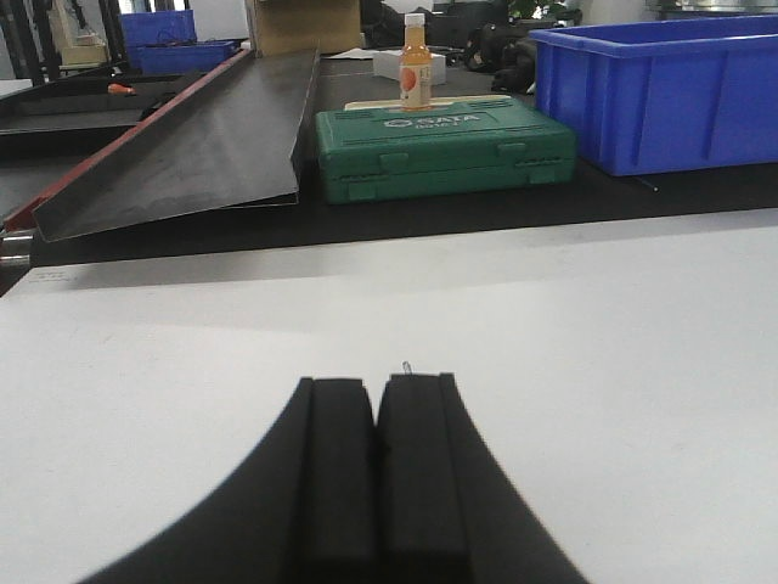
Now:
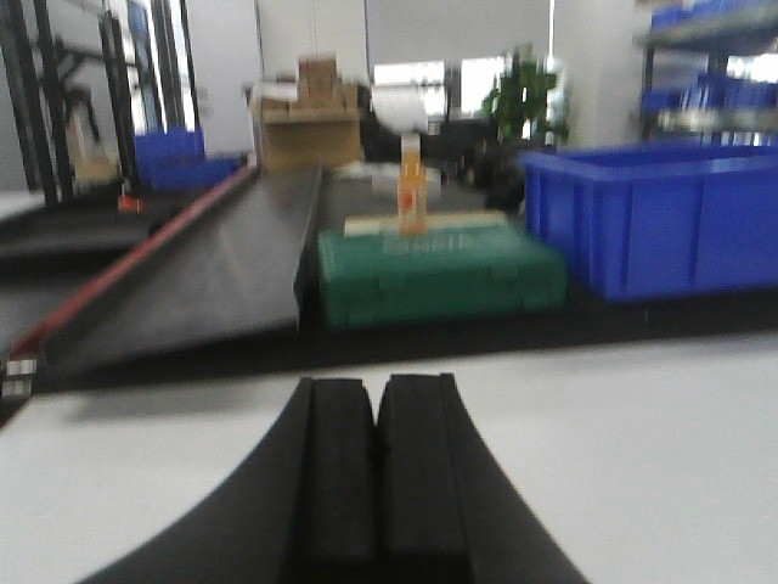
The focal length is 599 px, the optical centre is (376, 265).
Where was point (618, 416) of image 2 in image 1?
[620, 288]
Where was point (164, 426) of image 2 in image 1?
[165, 296]
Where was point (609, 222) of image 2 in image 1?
[625, 93]
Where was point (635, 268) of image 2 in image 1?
[648, 143]
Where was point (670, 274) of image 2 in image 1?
[683, 150]
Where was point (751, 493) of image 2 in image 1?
[752, 357]
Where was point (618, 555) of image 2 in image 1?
[615, 410]
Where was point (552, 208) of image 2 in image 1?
[564, 83]
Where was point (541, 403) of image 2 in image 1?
[544, 276]
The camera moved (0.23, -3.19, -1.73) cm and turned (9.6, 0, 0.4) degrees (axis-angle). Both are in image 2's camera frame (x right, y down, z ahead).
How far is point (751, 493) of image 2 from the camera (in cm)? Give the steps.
Same point in image 1: (752, 357)
Lens distortion: small
Corrected for the turn = (752, 357) rotated by (-9.6, 0, -0.4) degrees = (768, 461)
Parallax in y = 461 − 493 = -32 px
Pixels from centre = 461 − 265 = 196 px
Depth = (focal length × move down − pixels from centre × move ahead) / parallax = (599 × (-3.19) − 196 × (-1.73)) / (-32) = (-1910.81 − (-339.08)) / (-32) = -1571.73 / (-32) = 49.1 cm
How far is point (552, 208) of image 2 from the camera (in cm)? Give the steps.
Same point in image 1: (564, 83)
Lens distortion: small
Corrected for the turn = (564, 83) rotated by (-9.6, 0, -0.4) degrees = (556, 187)
Parallax in y = 187 − 208 = -21 px
Pixels from centre = 187 − 265 = -78 px
Depth = (focal length × move down − pixels from centre × move ahead) / parallax = (599 × (-3.19) − (-78) × (-1.73)) / (-21) = (-1910.81 − 134.94) / (-21) = -2045.75 / (-21) = 97.4 cm
